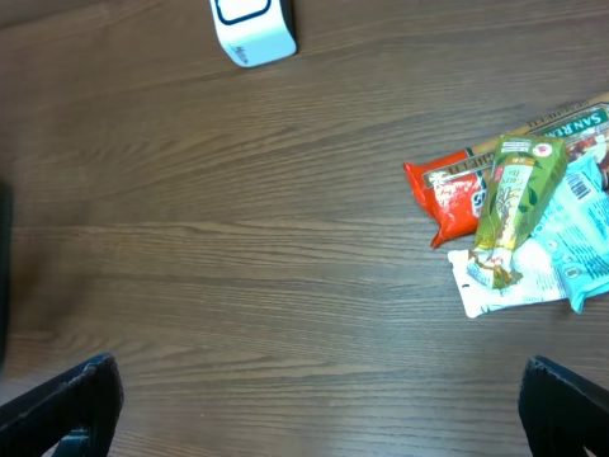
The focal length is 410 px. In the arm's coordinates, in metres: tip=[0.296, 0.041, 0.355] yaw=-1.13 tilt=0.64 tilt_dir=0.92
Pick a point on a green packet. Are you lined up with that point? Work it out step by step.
Green packet: at (529, 165)
Going straight down, the gripper lands at: (431, 303)
Offset right in the picture ≈ 0.089 m
Offset up in the picture ≈ 0.119 m
Picture right, in the arm's axes = (cos(yaw), sin(yaw)) = (cos(-1.13), sin(-1.13)) = (0.427, -0.904)
Picture up, in the arm's axes = (-sin(yaw), cos(yaw)) = (0.904, 0.427)
Move = offset right × picture right + offset up × picture up = 0.089 × (0.427, -0.904) + 0.119 × (0.904, 0.427) = (0.146, -0.030) m
Target = tip + move = (0.296, 0.041) + (0.146, -0.030) = (0.442, 0.011) m
Length of the move = √(0.146² + (-0.030)²) = 0.149 m
Lined up (within 0.02 m)? 0.149 ≥ 0.02, so no
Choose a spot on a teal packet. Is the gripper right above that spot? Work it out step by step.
Teal packet: at (603, 249)
Going straight down, the gripper lands at: (431, 303)
Offset right in the picture ≈ 0.143 m
Offset up in the picture ≈ 0.050 m
Picture right, in the arm's axes = (cos(yaw), sin(yaw)) = (cos(-1.13), sin(-1.13)) = (0.427, -0.904)
Picture up, in the arm's axes = (-sin(yaw), cos(yaw)) = (0.904, 0.427)
Move = offset right × picture right + offset up × picture up = 0.143 × (0.427, -0.904) + 0.050 × (0.904, 0.427) = (0.106, -0.108) m
Target = tip + move = (0.296, 0.041) + (0.106, -0.108) = (0.402, -0.067) m
Length of the move = √(0.106² + (-0.108)²) = 0.151 m
Lined up (within 0.02 m)? 0.151 ≥ 0.02, so no
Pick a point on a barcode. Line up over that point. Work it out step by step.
Barcode: at (577, 182)
Going straight down, the gripper lands at: (431, 303)
Offset right in the picture ≈ 0.131 m
Offset up in the picture ≈ 0.109 m
Picture right, in the arm's axes = (cos(yaw), sin(yaw)) = (cos(-1.13), sin(-1.13)) = (0.427, -0.904)
Picture up, in the arm's axes = (-sin(yaw), cos(yaw)) = (0.904, 0.427)
Move = offset right × picture right + offset up × picture up = 0.131 × (0.427, -0.904) + 0.109 × (0.904, 0.427) = (0.154, -0.072) m
Target = tip + move = (0.296, 0.041) + (0.154, -0.072) = (0.450, -0.031) m
Length of the move = √(0.154² + (-0.072)²) = 0.170 m
Lined up before the move (within 0.02 m)? 0.170 ≥ 0.02, so no
